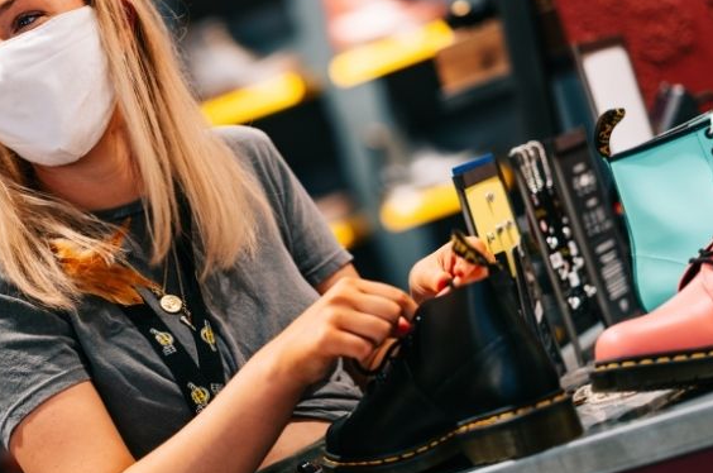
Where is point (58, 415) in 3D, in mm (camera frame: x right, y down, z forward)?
(-350, 211, 1272)

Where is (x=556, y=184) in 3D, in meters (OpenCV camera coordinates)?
(0.29, -0.08, 1.64)

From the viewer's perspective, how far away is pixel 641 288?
1374mm

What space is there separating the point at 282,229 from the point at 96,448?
58 cm

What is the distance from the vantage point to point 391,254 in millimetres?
4563

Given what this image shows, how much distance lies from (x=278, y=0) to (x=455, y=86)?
899 millimetres

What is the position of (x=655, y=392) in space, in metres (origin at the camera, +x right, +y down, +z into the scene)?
(0.30, 0.15, 1.11)

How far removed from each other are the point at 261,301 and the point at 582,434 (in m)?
0.65

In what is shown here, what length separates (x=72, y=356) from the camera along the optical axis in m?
1.33

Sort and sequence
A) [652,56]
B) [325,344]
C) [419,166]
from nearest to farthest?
[325,344] < [652,56] < [419,166]

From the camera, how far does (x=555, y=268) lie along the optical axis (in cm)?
161

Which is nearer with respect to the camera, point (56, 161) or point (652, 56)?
point (56, 161)

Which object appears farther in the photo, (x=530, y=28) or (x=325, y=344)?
(x=530, y=28)

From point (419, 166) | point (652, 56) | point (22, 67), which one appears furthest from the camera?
point (419, 166)

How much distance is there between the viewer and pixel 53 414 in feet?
4.18

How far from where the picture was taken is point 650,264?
4.48 ft

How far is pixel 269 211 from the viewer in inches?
65.7

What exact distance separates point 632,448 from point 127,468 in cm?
58

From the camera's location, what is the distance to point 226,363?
1443 mm

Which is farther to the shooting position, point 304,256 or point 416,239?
point 416,239

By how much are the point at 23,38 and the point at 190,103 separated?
281mm

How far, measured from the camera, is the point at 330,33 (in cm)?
450

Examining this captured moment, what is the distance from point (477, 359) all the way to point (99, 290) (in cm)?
56
